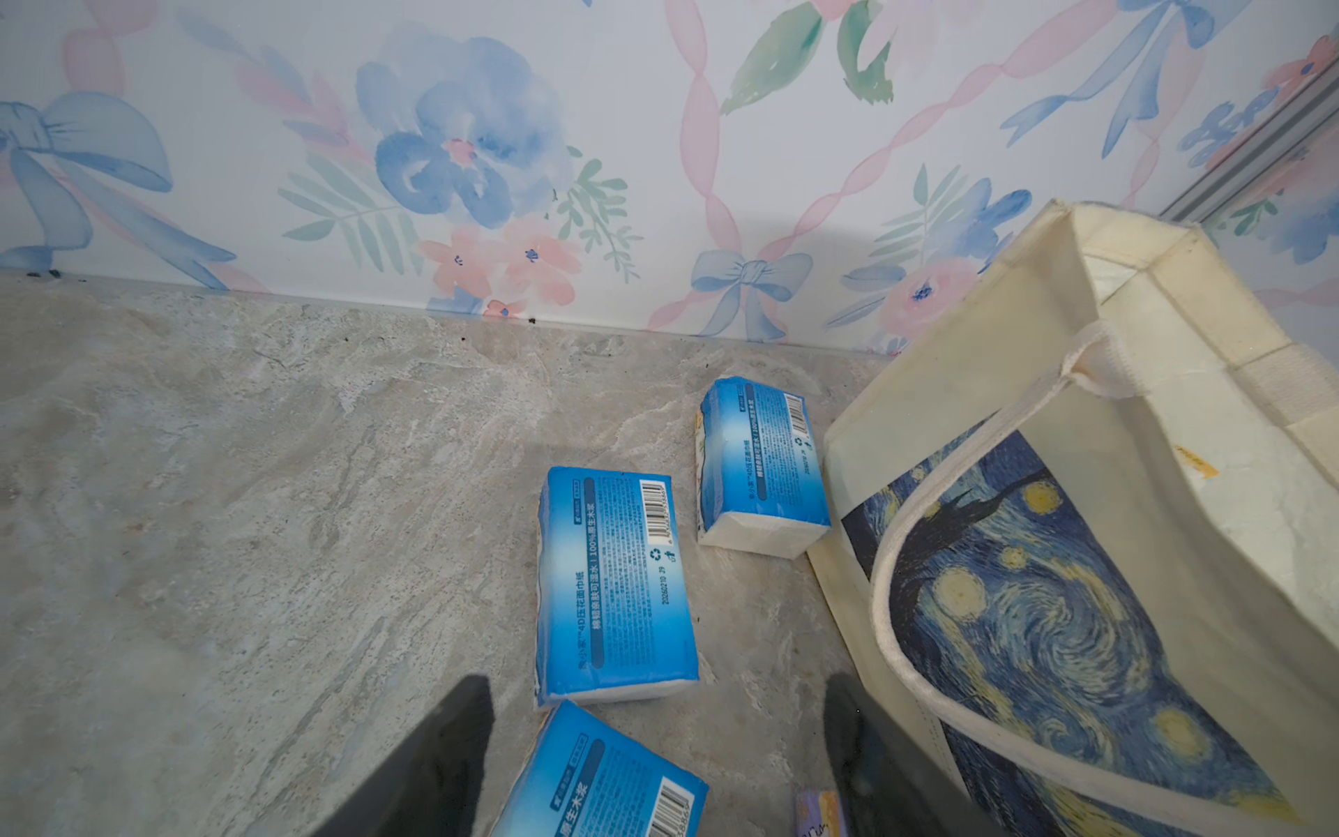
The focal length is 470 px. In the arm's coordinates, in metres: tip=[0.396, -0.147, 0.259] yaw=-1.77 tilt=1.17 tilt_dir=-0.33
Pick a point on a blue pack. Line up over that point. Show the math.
Blue pack: pixel (601, 782)
Where the gripper would land: (551, 775)
Error right in the picture ≈ 0.025 m
Error up in the picture ≈ -0.003 m
Picture right, in the arm's axes = (cos(yaw), sin(yaw)) = (cos(-1.77), sin(-1.77)) = (-0.198, -0.980)
Picture up, in the arm's axes = (-sin(yaw), cos(yaw)) = (0.980, -0.198)
Move = error right × picture right + error up × picture up = 0.025 × (-0.198, -0.980) + (-0.003) × (0.980, -0.198) = (-0.008, -0.024) m
New position = tip + move = (0.396, -0.147) + (-0.008, -0.024) = (0.388, -0.171) m
Distance to move = √((-0.008)² + (-0.024)²) = 0.025 m
Already lined up (within 0.02 m)? 0.025 ≥ 0.02, so no
